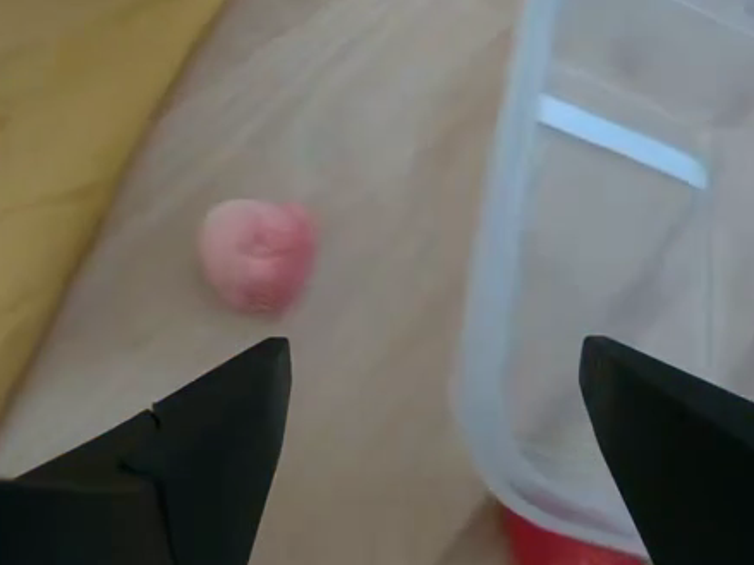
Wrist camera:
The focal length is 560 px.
### If the hand keeps moving straight where it points, how far until the fingertips are level with the yellow cloth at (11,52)?
6.3cm

### If the hand keeps moving straight where it points, how far until the fingertips are level with the pink round toy fruit?
3.4cm

### Relative to the claw's center line in the wrist camera, how far up or down is the pink round toy fruit?
1.4cm up

